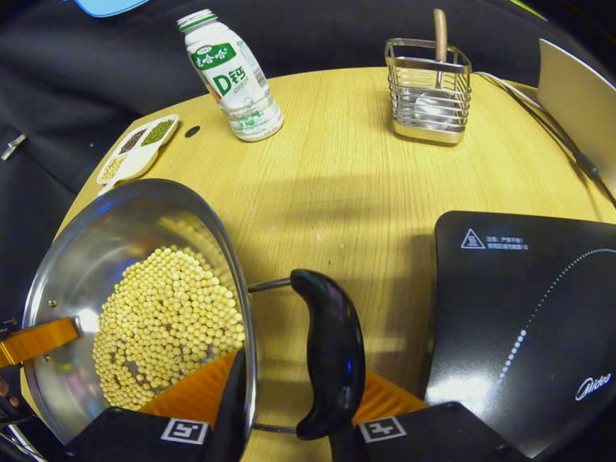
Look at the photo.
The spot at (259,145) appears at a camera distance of 12 inches.
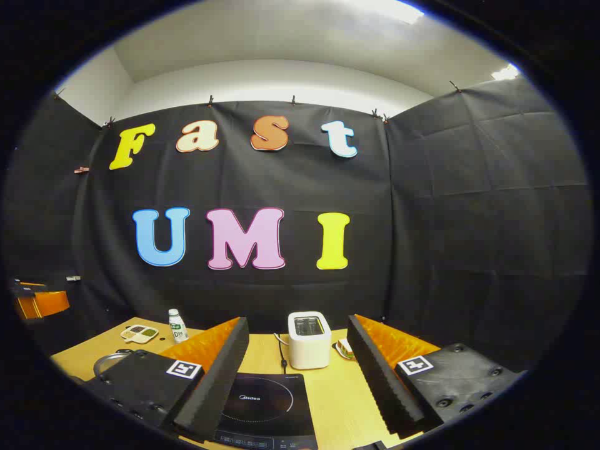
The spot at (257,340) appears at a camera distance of 28 inches.
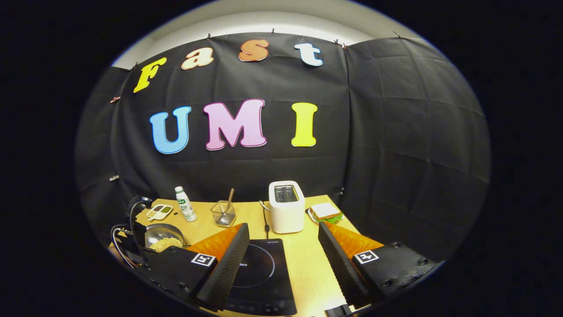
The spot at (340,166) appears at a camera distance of 39 inches.
